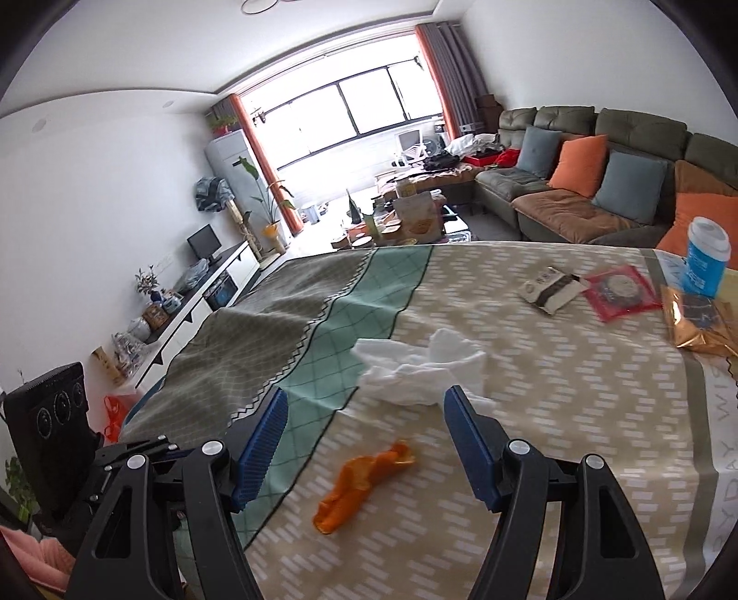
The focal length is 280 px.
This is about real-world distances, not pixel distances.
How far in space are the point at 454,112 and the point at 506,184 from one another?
2.01m

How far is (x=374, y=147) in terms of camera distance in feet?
13.39

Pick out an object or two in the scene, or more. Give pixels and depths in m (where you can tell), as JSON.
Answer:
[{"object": "white tissue", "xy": [415, 369], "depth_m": 0.188}, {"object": "shiny gold wrapper", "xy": [701, 327]}, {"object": "red packet", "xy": [620, 290]}, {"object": "blue cup", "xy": [708, 256]}, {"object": "brown-and-white packet", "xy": [548, 286], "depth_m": 0.220}, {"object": "orange peel", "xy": [364, 480], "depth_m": 0.154}]

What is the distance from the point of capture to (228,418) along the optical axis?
0.23 meters

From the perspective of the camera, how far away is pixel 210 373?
29.8cm

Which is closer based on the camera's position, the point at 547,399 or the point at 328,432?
the point at 547,399

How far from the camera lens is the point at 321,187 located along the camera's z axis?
4421 millimetres

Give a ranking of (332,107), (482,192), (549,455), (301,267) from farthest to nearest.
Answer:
(332,107)
(482,192)
(301,267)
(549,455)

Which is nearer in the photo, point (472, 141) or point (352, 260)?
point (352, 260)

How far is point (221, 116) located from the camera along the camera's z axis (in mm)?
2666

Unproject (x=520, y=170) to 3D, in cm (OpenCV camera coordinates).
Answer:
(112.5, -107.4, 162.8)

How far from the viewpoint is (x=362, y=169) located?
429.5 cm

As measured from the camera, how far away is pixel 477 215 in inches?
80.79

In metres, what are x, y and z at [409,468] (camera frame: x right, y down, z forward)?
(0.027, 0.093, 0.157)

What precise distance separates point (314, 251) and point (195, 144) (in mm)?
2123

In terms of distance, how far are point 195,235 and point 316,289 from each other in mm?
2646

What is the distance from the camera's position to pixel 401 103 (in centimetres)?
366.7

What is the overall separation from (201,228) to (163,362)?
157.0cm
